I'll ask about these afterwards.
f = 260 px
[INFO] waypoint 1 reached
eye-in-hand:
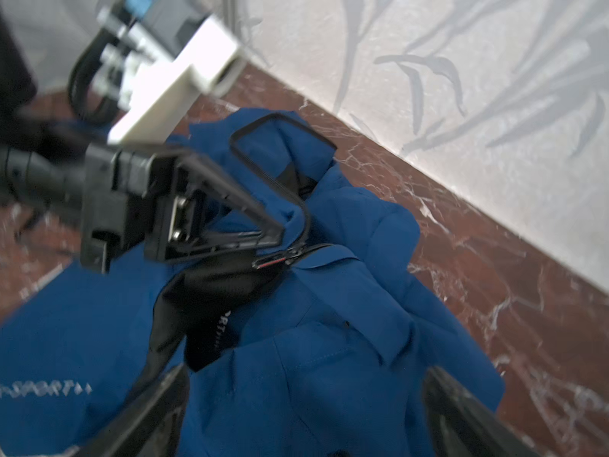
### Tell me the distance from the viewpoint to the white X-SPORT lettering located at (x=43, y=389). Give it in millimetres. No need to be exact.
211 millimetres.

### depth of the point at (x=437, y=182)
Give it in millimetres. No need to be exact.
549 millimetres.

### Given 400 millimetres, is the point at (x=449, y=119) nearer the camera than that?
No.

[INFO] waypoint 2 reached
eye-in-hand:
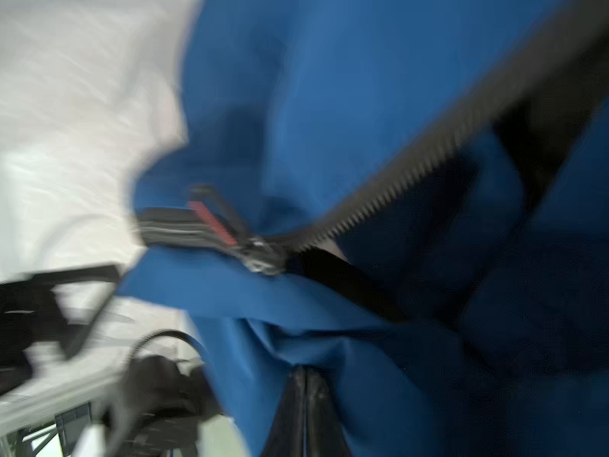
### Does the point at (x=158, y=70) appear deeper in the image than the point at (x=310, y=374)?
Yes.

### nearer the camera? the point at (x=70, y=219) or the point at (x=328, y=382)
The point at (x=328, y=382).

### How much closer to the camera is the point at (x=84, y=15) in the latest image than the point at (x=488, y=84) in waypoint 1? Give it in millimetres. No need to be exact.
97 millimetres.

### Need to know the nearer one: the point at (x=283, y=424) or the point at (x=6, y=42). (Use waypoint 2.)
The point at (x=283, y=424).

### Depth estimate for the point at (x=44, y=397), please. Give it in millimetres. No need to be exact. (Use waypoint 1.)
208 millimetres.

